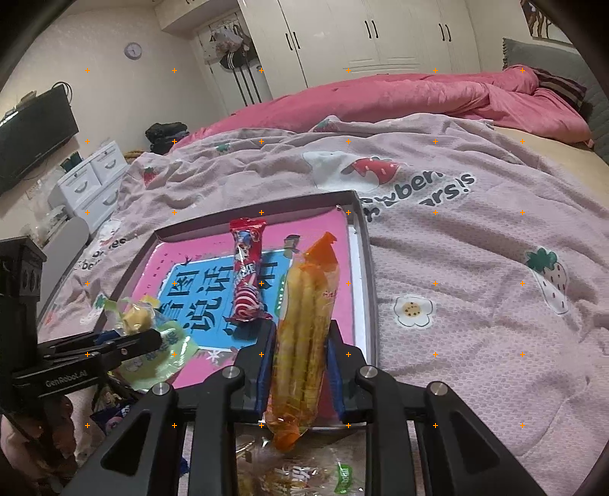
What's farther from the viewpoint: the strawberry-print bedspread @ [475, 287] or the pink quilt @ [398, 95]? Comparing how far the strawberry-print bedspread @ [475, 287] and the pink quilt @ [398, 95] are from the camera, the farther is the pink quilt.
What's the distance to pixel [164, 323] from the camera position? The z-distance from the camera to pixel [164, 323] is 18.5 centimetres.
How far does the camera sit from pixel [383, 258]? The camera depth at pixel [383, 258] is 20.6 centimetres.
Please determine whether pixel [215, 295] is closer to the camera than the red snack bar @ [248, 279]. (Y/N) N
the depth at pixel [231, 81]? The distance between the lens and pixel [231, 81] is 233.5 centimetres.
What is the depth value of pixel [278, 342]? Relative to the camera, pixel [278, 342] sits at a depth of 9.6 centimetres.
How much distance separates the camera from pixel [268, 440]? The camera depth at pixel [268, 440] is 10.6 centimetres.
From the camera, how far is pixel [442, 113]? Pixel [442, 113] has a depth from the camera of 49.5 centimetres.
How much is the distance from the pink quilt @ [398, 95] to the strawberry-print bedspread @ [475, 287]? As the crow flies, the pink quilt @ [398, 95] to the strawberry-print bedspread @ [475, 287] is 60.5 centimetres.
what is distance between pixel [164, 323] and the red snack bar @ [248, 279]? The 3D distance between pixel [164, 323] and the red snack bar @ [248, 279] comes to 9.3 centimetres.
